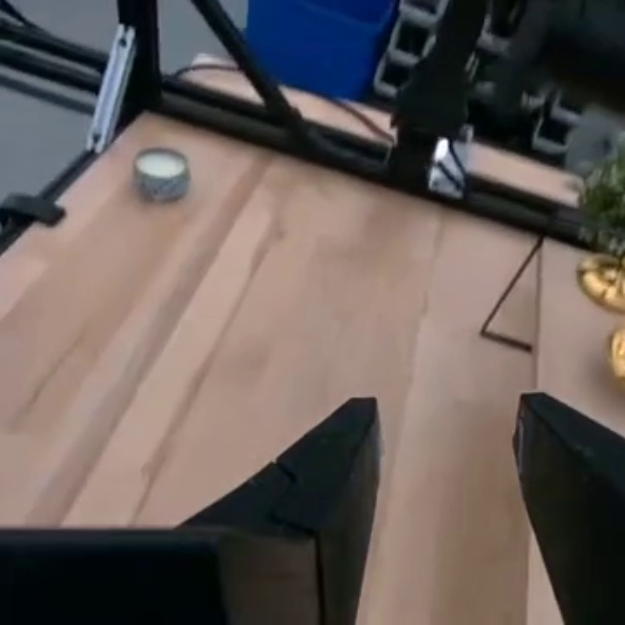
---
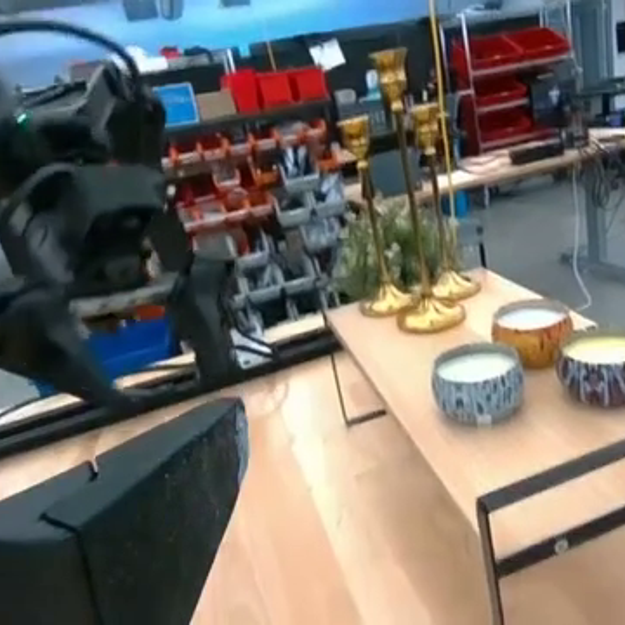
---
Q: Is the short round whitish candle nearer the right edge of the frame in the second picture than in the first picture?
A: yes
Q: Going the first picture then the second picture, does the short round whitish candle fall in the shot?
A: yes
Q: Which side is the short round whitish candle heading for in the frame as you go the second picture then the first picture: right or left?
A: left
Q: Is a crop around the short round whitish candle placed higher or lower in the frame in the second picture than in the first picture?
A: lower
